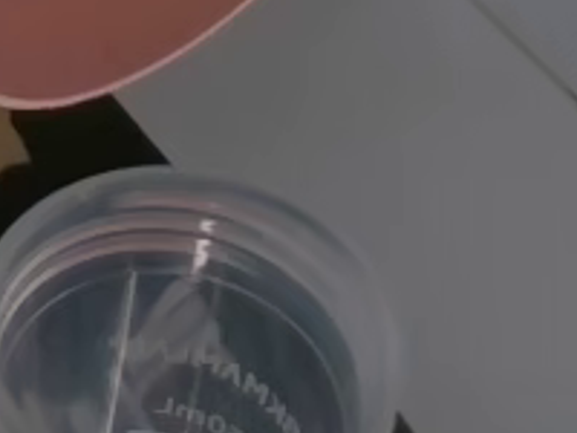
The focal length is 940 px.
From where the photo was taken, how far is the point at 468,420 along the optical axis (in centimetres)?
50.4

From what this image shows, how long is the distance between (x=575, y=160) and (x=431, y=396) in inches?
5.85

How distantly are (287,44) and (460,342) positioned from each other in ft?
0.582

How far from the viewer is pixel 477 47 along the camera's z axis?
434 mm

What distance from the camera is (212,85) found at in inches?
22.09

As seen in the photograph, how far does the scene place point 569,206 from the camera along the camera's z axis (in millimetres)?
441

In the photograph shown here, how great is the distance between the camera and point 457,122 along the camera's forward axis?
466 mm

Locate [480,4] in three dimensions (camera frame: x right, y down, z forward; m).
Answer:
(0.072, -0.083, 0.419)

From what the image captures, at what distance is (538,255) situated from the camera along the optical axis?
0.464 m

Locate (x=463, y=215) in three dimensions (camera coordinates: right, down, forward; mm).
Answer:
(79, 1, 485)

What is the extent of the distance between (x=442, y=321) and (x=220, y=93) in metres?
0.177

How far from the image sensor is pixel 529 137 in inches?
17.28

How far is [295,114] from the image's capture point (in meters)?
0.531

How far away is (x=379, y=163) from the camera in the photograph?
1.672 feet

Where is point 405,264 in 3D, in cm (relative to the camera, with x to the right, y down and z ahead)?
(5.7, 2.6, 51.6)
